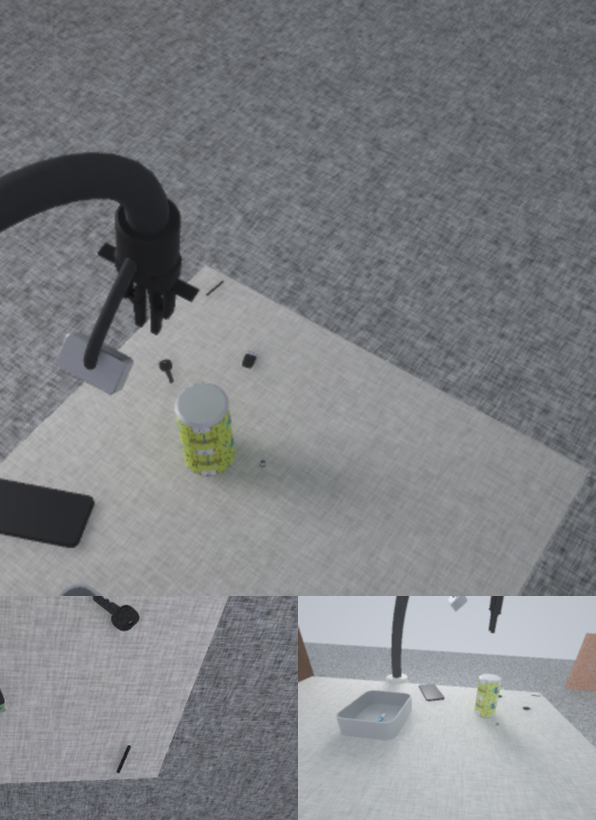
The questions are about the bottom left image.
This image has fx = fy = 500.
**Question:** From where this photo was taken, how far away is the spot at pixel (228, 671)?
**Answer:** Depth: 137.7 centimetres.

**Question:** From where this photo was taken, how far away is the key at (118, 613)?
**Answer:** Depth: 35.5 centimetres.

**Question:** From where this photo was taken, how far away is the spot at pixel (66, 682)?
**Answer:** Depth: 38.8 centimetres.

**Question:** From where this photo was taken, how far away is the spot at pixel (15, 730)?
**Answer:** Depth: 40.8 centimetres.

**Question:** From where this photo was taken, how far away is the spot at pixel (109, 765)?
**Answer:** Depth: 47.1 centimetres.

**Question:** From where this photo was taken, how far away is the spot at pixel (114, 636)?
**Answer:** Depth: 37.1 centimetres.

